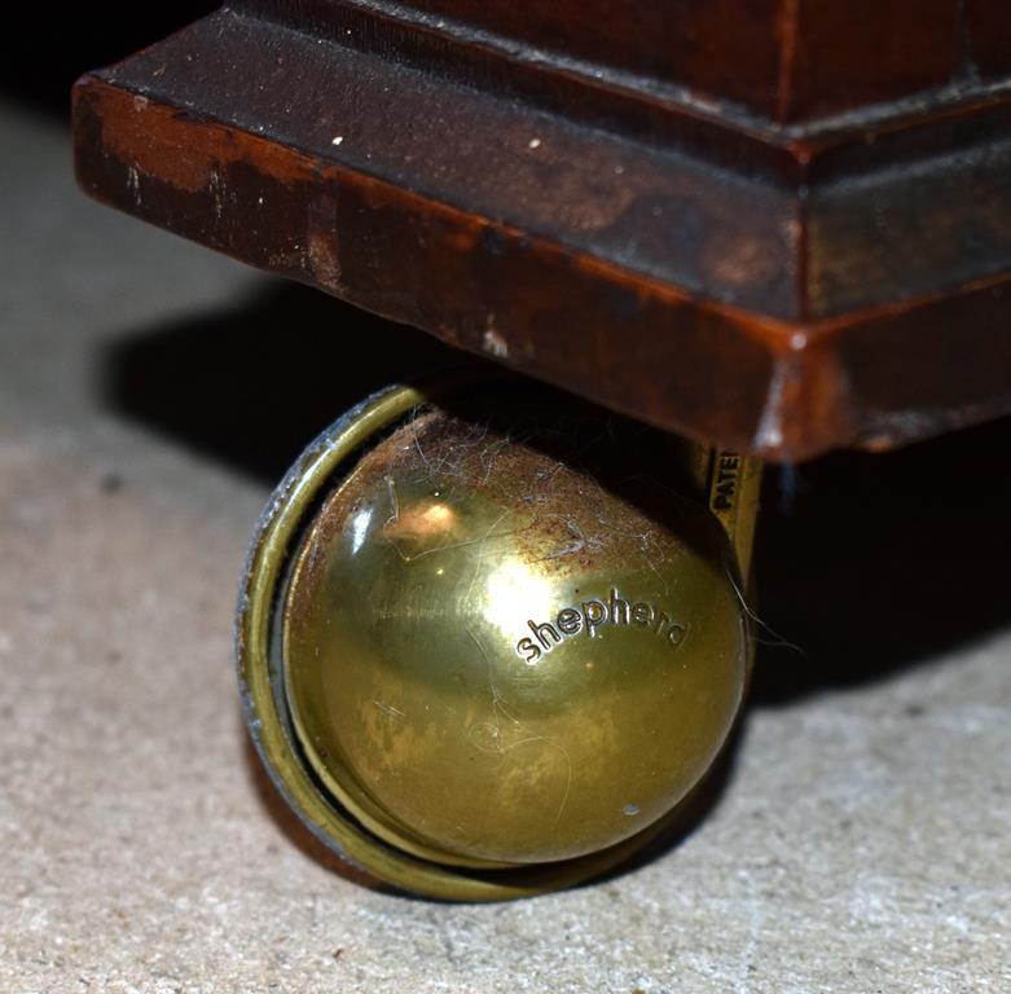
Is the width of the brass sphere near 505,636 above 3.9 centimetres? True or false? True
